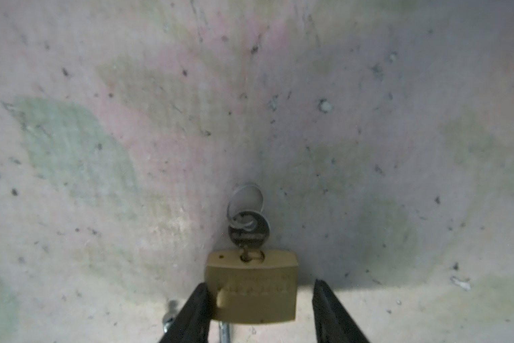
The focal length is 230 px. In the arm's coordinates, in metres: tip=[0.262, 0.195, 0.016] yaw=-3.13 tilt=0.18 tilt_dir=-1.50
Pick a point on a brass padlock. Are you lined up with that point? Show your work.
Brass padlock: pixel (252, 288)
Spot straight below the gripper: (256, 294)
Gap right in the image: about -0.001 m
Gap up in the image: about 0.010 m
Image right, in the arm's axes = (cos(yaw), sin(yaw)) = (cos(-3.13), sin(-3.13)) = (-1.000, -0.012)
Image up, in the arm's axes = (-sin(yaw), cos(yaw)) = (0.012, -1.000)
Move = gap right * image right + gap up * image up = -0.001 * (-1.000, -0.012) + 0.010 * (0.012, -1.000) = (0.001, -0.010) m
Target = tip + move = (0.262, 0.195) + (0.001, -0.010) = (0.263, 0.185) m
Length of the move = sqrt(0.001^2 + (-0.010)^2) = 0.010 m
Lined up (within 0.02 m)? 0.010 < 0.02, so yes
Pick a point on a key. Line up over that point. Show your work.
Key: pixel (249, 229)
Spot straight below the gripper: (256, 294)
Gap right in the image: about -0.003 m
Gap up in the image: about 0.028 m
Image right, in the arm's axes = (cos(yaw), sin(yaw)) = (cos(-3.13), sin(-3.13)) = (-1.000, -0.012)
Image up, in the arm's axes = (-sin(yaw), cos(yaw)) = (0.012, -1.000)
Move = gap right * image right + gap up * image up = -0.003 * (-1.000, -0.012) + 0.028 * (0.012, -1.000) = (0.003, -0.028) m
Target = tip + move = (0.262, 0.195) + (0.003, -0.028) = (0.265, 0.167) m
Length of the move = sqrt(0.003^2 + (-0.028)^2) = 0.028 m
Lined up to begin with (within 0.02 m)? 0.028 >= 0.02, so no
